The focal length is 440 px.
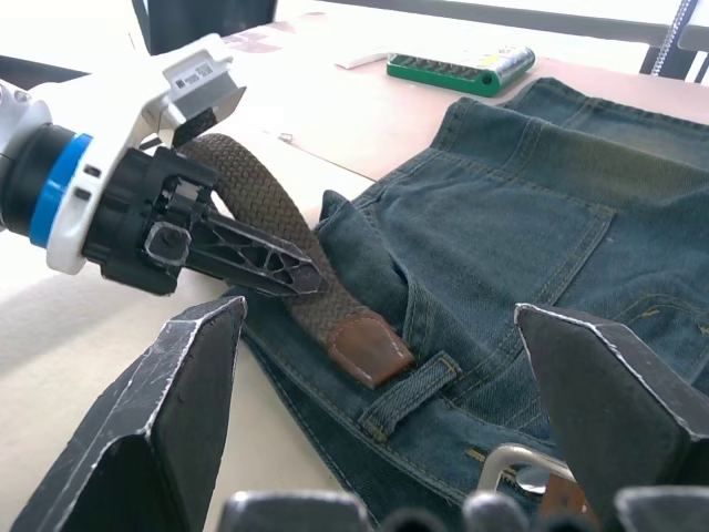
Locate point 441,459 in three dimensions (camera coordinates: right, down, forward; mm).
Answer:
(34, 75, 166)

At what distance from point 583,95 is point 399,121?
0.19 m

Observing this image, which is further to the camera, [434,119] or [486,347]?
[434,119]

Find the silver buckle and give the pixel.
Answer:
[515,459]

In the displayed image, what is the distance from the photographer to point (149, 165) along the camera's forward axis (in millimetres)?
171

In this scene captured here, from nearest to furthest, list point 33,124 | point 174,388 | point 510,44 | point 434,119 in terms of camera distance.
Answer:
1. point 174,388
2. point 33,124
3. point 434,119
4. point 510,44

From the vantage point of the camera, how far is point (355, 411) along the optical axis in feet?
0.61

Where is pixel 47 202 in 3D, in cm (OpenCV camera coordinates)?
(-11.3, -2.3, 15.8)

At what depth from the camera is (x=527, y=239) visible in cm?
27.4

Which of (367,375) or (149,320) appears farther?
(149,320)

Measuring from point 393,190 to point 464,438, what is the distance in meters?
0.20

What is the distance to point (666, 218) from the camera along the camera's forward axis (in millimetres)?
275

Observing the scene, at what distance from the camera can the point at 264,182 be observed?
8.88 inches

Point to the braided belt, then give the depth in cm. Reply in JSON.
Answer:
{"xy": [266, 211], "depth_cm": 22.4}

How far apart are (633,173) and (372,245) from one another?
0.682ft

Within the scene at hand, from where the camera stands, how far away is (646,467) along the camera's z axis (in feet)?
0.21

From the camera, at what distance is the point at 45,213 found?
15.9 centimetres

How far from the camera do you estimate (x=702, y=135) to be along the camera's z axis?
374 millimetres

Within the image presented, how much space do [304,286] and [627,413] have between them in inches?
6.55
